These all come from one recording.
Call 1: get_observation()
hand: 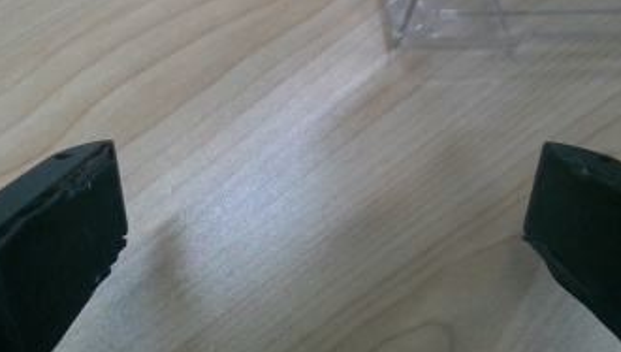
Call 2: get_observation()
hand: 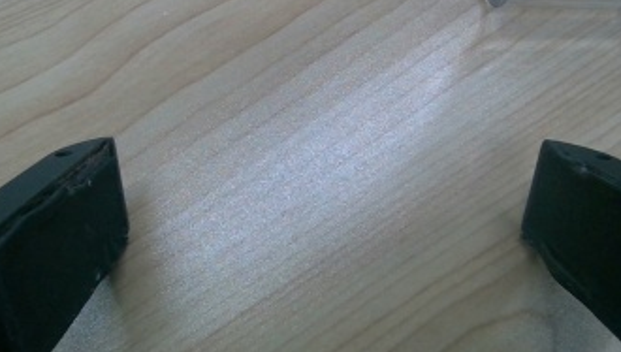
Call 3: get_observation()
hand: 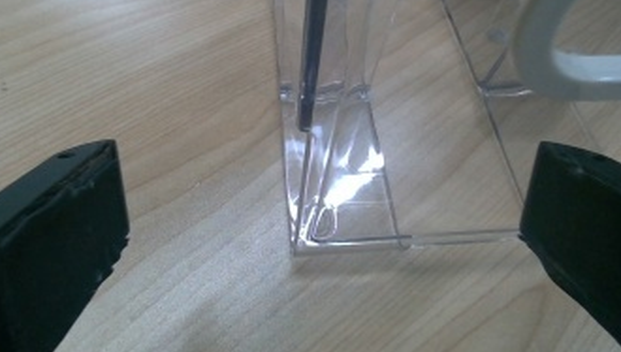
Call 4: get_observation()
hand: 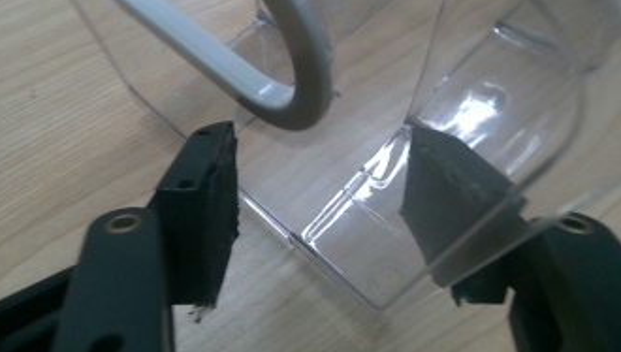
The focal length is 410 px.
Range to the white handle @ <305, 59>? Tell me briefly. Around 0.108 m.
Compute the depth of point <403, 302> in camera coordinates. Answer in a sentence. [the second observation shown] I'd say 0.092 m.
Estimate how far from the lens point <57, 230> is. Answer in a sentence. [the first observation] I'd say 0.066 m.
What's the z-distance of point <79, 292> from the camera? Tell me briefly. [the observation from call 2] Close to 0.069 m.
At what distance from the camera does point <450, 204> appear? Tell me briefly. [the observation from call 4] Looks like 0.082 m.
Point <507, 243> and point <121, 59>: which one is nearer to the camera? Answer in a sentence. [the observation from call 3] It's point <507, 243>.
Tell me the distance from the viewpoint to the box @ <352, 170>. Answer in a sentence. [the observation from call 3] It's 0.172 m away.
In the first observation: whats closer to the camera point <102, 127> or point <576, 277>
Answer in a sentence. The nearer one is point <576, 277>.
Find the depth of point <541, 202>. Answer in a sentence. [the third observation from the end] The camera is 0.083 m from point <541, 202>.
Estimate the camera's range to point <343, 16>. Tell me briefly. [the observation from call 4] Looks like 0.220 m.
